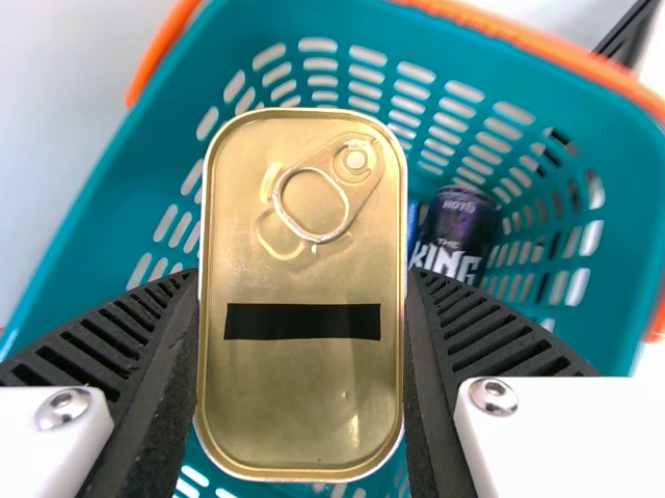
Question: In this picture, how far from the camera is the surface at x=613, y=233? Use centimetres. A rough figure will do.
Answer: Roughly 21 centimetres from the viewpoint.

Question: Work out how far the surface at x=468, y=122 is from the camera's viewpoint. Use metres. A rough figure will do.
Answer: It's roughly 0.29 metres from the lens.

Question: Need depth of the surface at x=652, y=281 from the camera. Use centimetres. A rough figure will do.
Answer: Around 17 centimetres.

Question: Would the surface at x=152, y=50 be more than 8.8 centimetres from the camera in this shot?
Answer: Yep

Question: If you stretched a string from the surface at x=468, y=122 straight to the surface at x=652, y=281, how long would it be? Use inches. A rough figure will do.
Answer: Approximately 6 inches.

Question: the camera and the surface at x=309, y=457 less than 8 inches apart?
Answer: Yep

